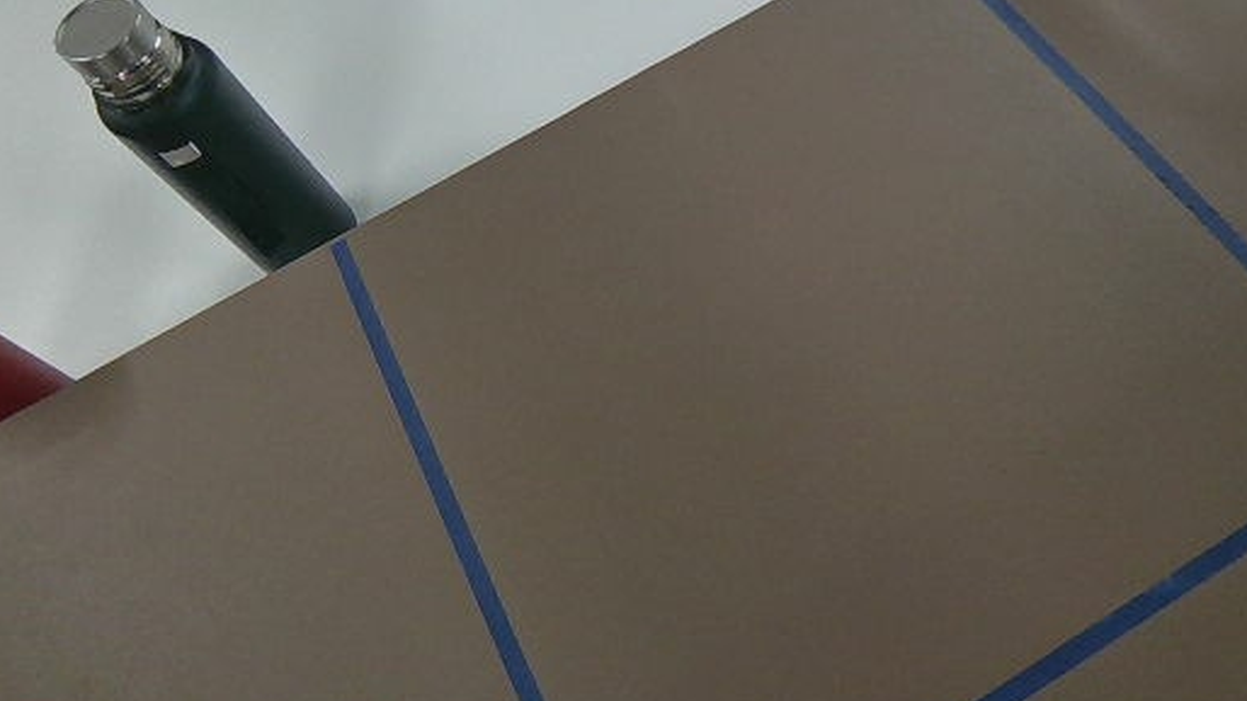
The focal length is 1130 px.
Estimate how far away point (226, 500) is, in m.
0.59
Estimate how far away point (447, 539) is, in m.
0.56
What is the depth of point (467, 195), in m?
0.66
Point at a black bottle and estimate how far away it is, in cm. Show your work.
Location: (212, 149)
Edges: (153, 170), (246, 88)
Size in pixels = sqrt((246 - 153)**2 + (170 - 88)**2) = 124 px
Actual size ~ 6.9 cm
Depth = focal length * actual size / size in pixels = 1130 * 6.9 / 124 = 62.9 cm
